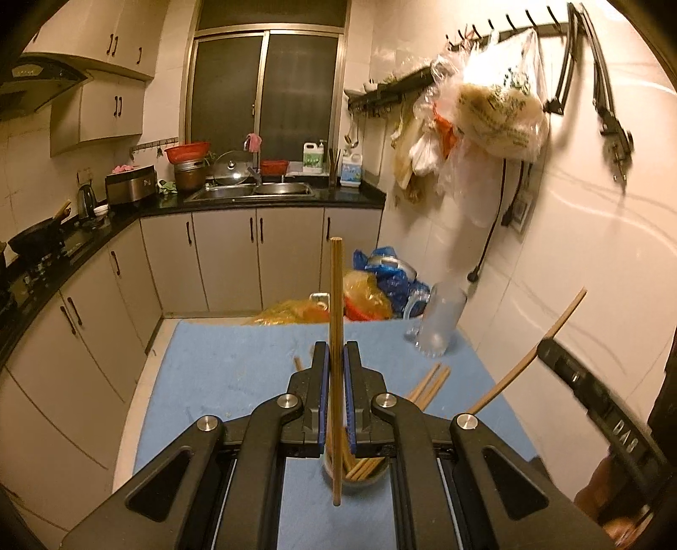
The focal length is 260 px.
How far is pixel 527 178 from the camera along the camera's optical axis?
471 millimetres

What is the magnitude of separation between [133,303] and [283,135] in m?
1.47

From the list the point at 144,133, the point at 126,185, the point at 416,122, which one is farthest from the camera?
the point at 144,133

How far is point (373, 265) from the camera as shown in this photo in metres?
1.01

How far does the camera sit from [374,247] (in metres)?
1.54

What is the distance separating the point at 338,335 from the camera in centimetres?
11.2

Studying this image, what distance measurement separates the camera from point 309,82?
4.756ft

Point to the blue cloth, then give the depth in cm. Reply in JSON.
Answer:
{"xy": [237, 372], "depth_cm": 45.4}

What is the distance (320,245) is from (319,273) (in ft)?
0.61

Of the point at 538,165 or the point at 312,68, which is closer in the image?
the point at 538,165

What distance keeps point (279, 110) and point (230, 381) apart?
5.858 feet

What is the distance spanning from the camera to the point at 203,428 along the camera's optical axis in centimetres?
6.3

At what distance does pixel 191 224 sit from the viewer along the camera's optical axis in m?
1.23

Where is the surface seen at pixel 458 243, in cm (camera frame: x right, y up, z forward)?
(40.3, 12.9, 78.8)

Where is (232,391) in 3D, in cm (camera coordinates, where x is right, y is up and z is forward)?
(-18.9, -19.8, 41.3)

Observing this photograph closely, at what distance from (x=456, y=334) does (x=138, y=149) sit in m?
2.16

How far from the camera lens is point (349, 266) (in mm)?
1552

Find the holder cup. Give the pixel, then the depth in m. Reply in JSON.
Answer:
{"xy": [372, 473], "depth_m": 0.240}

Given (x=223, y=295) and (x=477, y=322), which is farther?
(x=223, y=295)
